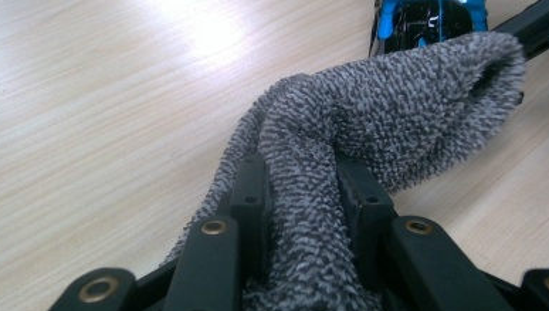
far object point 179,110 vs the grey terry cloth at 365,122: Point 179,110.
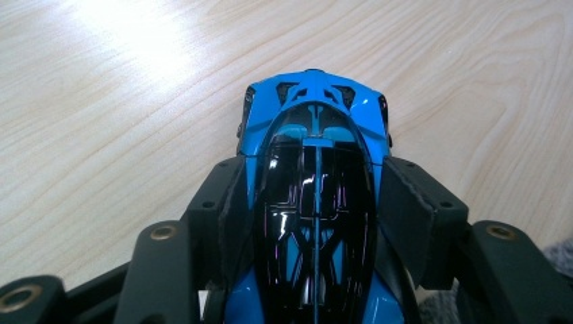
far object point 43,272 vs point 434,162: Point 434,162.
